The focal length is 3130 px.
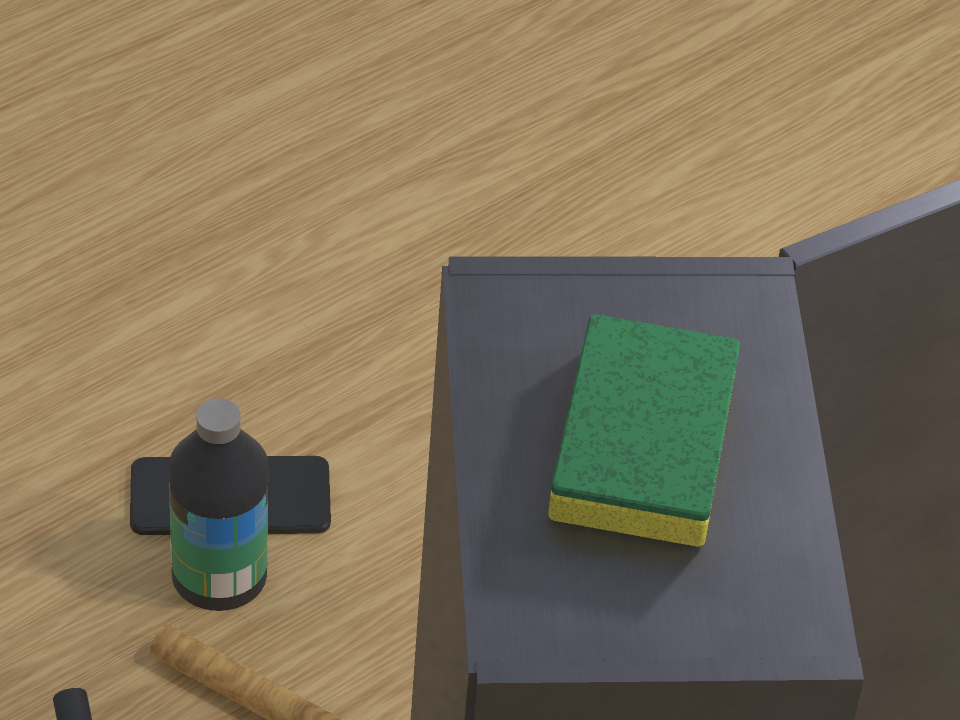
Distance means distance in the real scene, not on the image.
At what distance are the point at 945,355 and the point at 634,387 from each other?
28.9 centimetres

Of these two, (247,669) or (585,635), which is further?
(247,669)

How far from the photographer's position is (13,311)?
2405 mm

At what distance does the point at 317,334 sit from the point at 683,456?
40.09 inches

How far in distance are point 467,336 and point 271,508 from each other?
80.8cm

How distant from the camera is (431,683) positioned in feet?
5.274

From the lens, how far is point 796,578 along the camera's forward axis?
1.402 m

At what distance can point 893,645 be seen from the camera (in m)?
1.869

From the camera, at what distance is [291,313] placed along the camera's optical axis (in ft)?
7.941

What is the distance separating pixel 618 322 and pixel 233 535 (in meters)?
0.746

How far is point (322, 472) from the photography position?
2.303 m

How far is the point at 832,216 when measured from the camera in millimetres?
2527

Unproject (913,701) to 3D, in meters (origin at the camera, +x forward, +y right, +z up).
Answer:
(1.935, 0.268, -0.211)

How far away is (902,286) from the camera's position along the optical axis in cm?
159.9

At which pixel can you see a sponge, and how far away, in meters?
(644, 430), 1.423 meters

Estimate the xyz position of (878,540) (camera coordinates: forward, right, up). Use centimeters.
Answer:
(177.0, 22.5, -10.2)

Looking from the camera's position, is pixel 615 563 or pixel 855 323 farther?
pixel 855 323
